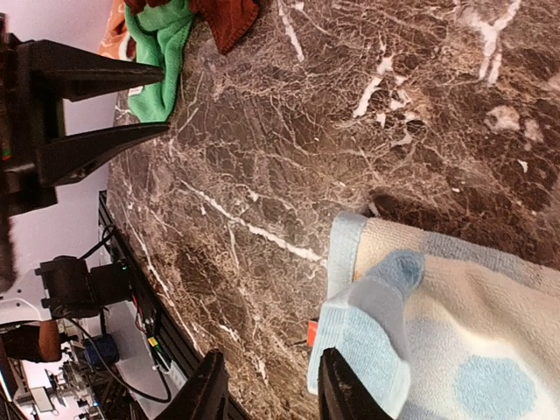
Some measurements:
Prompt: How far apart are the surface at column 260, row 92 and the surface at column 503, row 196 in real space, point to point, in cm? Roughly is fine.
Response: ~17cm

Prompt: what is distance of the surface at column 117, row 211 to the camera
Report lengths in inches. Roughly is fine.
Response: That's 18in.

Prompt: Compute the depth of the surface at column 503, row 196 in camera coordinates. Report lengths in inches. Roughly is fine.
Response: Its depth is about 4in.

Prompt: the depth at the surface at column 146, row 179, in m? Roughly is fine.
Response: About 0.36m from the camera.

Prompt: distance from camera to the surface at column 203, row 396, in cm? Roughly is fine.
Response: About 6cm.

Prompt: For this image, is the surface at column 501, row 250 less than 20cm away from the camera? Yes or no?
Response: Yes.

